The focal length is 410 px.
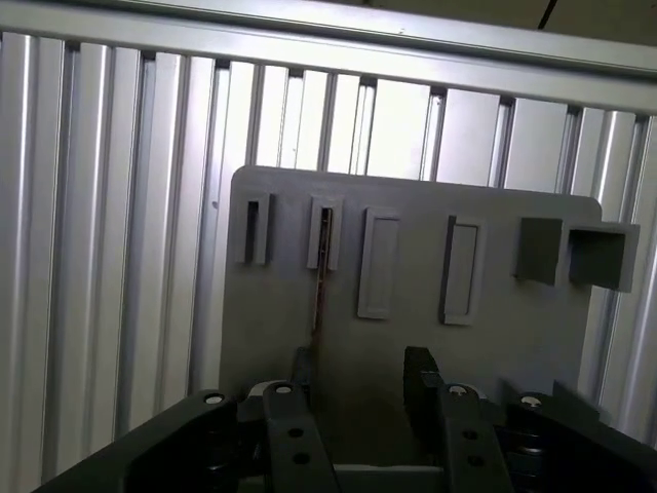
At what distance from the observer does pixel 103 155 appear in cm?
21.9

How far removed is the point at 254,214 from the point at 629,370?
0.239 meters

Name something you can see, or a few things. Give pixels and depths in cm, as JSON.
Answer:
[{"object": "ram", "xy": [318, 277], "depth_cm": 21.4}, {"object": "tray", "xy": [411, 196], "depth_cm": 21.8}]

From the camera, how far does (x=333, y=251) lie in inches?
7.92

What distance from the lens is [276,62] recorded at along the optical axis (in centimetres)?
21.8

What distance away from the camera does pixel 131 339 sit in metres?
0.228

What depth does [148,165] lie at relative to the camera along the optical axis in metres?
0.221

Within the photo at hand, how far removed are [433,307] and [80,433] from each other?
0.702 ft

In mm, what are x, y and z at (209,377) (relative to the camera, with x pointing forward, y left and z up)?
(230, 68, -72)

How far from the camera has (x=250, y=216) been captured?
201mm

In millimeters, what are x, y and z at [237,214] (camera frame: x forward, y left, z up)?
(201, 45, 18)

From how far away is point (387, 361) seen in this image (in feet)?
0.741

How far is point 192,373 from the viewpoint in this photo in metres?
0.231

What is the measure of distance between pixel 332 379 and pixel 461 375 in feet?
0.240

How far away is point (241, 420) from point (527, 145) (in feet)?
0.685
